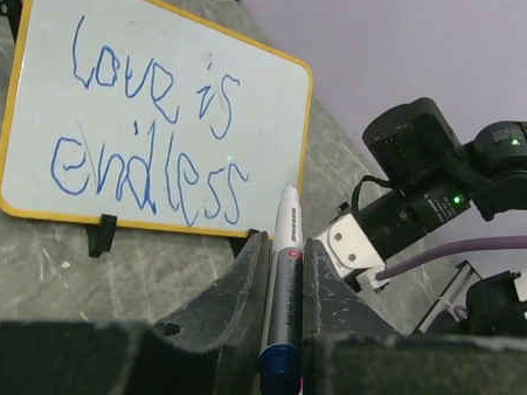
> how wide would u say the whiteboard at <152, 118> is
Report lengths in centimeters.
roughly 20.9 cm
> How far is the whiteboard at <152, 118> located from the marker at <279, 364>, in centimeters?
Close to 37.1 cm.
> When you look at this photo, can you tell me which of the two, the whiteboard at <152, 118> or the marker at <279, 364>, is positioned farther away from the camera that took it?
Looks like the whiteboard.
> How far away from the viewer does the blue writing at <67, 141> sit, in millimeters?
Maybe 375 mm.
